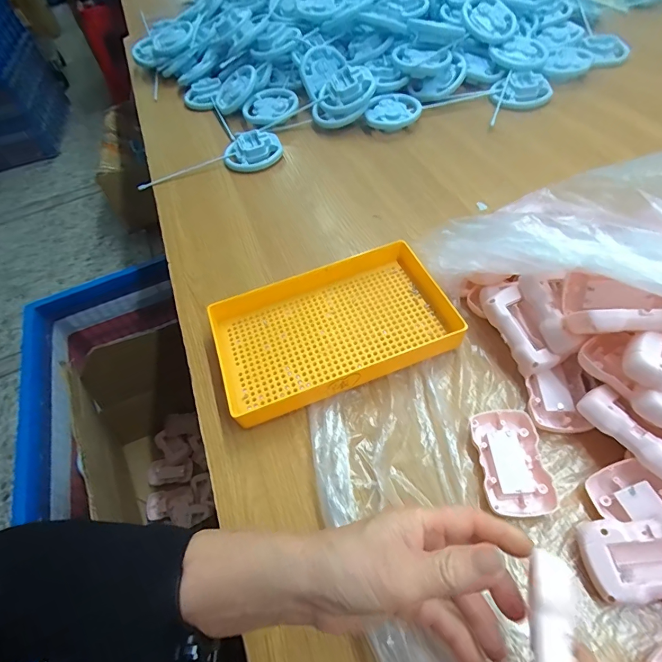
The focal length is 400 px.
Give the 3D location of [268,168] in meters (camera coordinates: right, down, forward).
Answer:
(-0.109, -0.282, 0.690)

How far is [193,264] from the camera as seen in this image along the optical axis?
0.562m

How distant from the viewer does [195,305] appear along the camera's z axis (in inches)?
20.39

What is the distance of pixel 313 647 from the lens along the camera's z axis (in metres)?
0.292

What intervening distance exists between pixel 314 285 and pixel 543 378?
26.2 cm

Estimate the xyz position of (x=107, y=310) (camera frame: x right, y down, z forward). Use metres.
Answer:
(-0.634, -0.058, 1.131)

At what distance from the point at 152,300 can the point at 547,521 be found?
1.104 meters

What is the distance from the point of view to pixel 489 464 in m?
0.348

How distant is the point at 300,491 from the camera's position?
14.03 inches

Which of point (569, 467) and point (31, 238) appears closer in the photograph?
point (569, 467)

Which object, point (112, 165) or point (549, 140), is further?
point (112, 165)

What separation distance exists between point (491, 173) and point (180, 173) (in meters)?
0.506

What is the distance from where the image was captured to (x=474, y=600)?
255mm

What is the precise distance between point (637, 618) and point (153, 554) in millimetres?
342

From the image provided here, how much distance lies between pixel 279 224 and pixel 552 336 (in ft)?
1.315

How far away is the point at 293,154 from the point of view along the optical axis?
0.716 meters

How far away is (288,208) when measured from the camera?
0.621 meters

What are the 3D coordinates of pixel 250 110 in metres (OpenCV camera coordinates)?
(-0.154, -0.423, 0.766)

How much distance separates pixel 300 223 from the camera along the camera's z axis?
1.945 ft

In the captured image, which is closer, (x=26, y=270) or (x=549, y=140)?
(x=549, y=140)

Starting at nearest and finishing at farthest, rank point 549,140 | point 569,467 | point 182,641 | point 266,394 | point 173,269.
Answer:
point 182,641, point 569,467, point 266,394, point 173,269, point 549,140

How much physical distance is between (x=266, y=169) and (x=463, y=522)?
2.043 ft

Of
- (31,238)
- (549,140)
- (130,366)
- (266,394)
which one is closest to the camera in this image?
(266,394)
